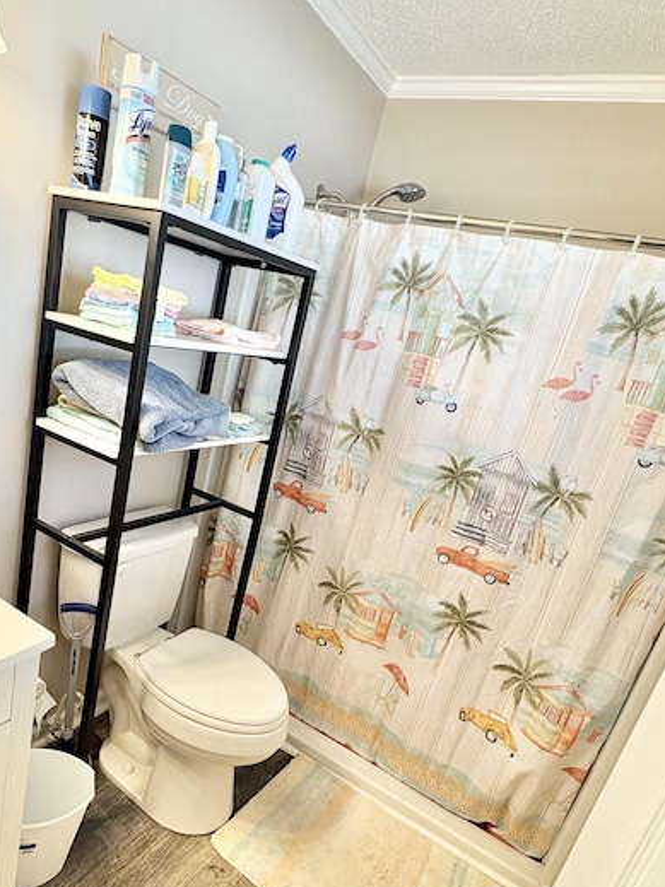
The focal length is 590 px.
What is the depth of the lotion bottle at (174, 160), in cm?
123.5
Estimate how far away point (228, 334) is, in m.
1.50
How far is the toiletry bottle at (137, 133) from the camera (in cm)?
120.8
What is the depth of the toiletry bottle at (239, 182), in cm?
146.5
